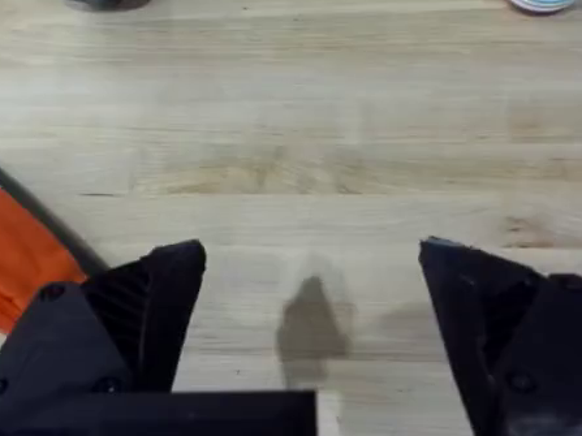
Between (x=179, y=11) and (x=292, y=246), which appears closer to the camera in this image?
(x=292, y=246)

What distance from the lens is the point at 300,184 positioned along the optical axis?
0.41 m

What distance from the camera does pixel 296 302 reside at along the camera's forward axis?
0.39 meters

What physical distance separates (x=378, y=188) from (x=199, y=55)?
0.713 ft

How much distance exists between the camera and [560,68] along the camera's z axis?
0.41 metres

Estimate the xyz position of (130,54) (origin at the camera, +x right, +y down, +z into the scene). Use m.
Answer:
(-0.157, -0.162, 0.475)

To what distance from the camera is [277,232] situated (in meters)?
0.41

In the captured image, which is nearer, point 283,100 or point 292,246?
point 292,246

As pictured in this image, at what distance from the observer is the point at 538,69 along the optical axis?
0.41 m

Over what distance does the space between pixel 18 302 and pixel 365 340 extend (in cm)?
25.0

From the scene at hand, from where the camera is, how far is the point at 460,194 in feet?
1.29

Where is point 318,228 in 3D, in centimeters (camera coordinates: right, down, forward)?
(2.3, 0.9, 40.2)

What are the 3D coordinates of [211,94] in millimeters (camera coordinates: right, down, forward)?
(-74, -116, 450)

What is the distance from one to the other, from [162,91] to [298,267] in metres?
0.22

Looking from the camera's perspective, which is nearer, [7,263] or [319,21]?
[7,263]

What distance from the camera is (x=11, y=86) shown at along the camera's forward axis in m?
0.48

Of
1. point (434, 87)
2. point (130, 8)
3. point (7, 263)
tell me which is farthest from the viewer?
point (130, 8)

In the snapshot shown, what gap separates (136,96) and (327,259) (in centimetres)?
24.2

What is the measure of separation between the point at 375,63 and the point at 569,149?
0.600ft

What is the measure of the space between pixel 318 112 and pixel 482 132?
0.14 m

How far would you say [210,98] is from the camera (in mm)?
449

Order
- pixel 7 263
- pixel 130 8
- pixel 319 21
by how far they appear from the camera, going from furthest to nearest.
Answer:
pixel 130 8 → pixel 319 21 → pixel 7 263

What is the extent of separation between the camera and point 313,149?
0.42 meters
